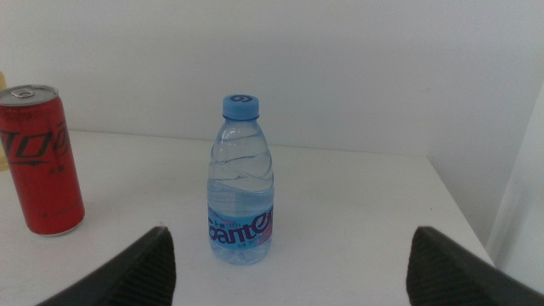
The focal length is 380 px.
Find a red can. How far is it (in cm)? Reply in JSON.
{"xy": [35, 138], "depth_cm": 35.7}
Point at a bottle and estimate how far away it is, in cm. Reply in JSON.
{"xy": [240, 174], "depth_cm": 33.6}
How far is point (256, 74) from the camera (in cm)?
60.8
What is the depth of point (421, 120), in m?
0.612
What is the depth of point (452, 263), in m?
0.092
